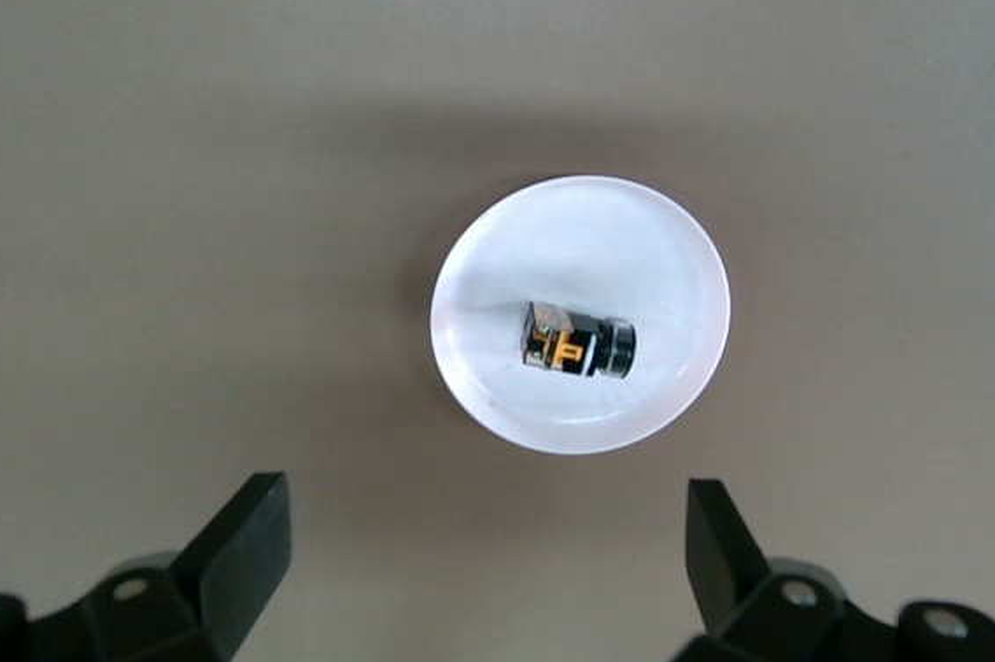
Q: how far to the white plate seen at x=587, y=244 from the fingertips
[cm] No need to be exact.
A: 27 cm.
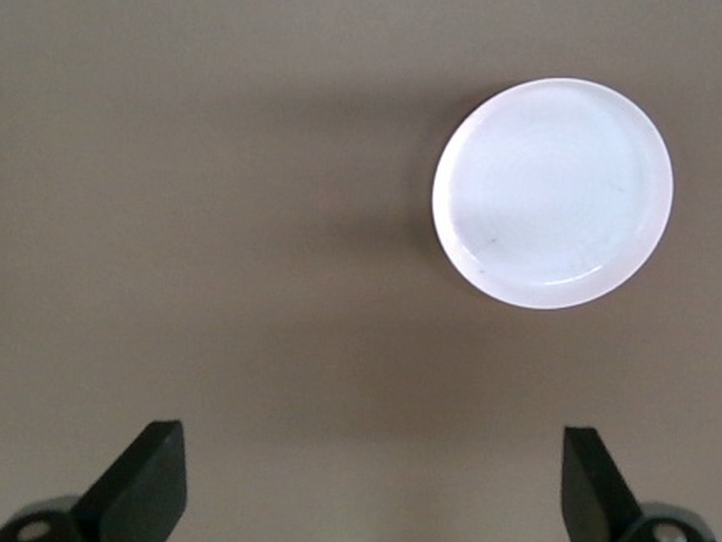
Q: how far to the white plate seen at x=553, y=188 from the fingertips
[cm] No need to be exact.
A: 37 cm.
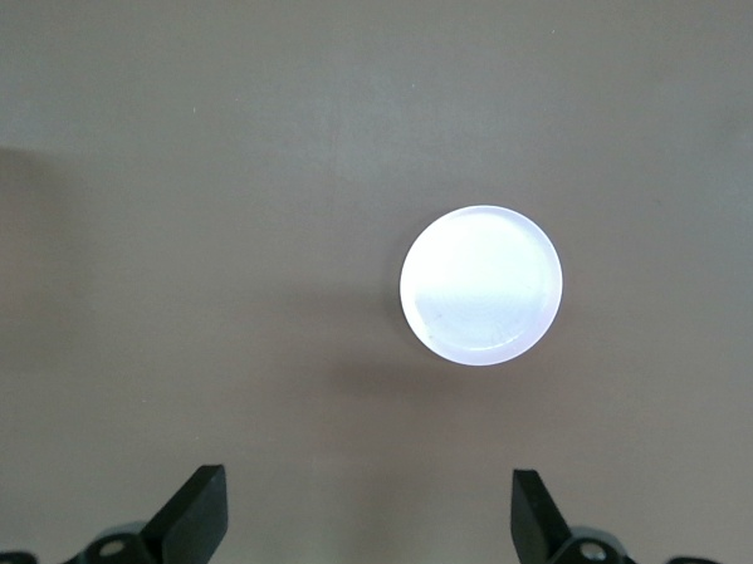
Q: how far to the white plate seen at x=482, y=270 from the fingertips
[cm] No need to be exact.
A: 43 cm.
